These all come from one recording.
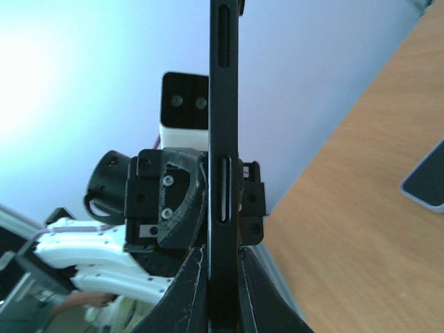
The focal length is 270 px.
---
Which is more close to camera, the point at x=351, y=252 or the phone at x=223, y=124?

The phone at x=223, y=124

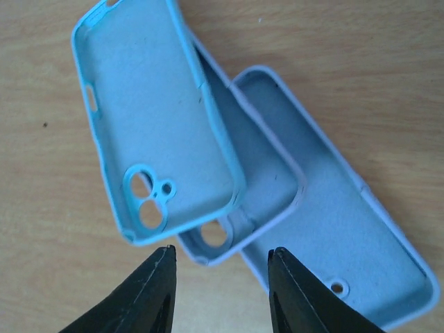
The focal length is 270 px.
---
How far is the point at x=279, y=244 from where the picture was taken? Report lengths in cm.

About 15.2 centimeters

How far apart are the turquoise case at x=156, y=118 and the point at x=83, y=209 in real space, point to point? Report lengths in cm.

About 9.8 centimeters

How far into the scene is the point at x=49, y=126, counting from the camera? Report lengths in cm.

About 20.8 centimeters

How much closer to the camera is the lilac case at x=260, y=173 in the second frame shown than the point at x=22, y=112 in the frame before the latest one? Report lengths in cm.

47.8 centimeters

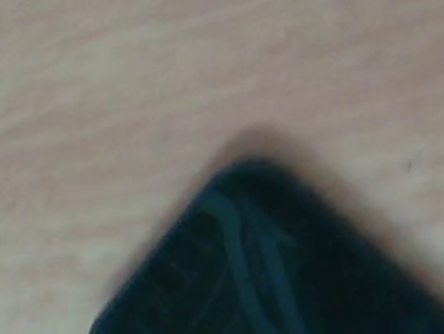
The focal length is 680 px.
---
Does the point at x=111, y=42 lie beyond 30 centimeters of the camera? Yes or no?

No

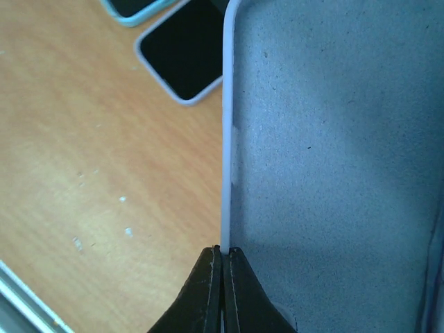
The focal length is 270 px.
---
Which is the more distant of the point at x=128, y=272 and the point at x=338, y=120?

The point at x=128, y=272

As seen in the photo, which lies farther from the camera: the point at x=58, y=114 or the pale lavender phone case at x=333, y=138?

The point at x=58, y=114

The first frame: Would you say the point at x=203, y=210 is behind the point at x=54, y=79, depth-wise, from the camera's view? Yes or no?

No

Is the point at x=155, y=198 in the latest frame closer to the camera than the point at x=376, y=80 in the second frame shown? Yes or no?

No

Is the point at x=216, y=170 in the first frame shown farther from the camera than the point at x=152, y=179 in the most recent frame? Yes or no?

No

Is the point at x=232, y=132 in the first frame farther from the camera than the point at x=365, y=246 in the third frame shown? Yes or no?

No

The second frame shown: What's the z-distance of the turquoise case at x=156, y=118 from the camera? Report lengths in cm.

About 15.6 centimeters

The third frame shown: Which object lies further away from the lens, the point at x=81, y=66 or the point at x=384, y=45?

The point at x=81, y=66

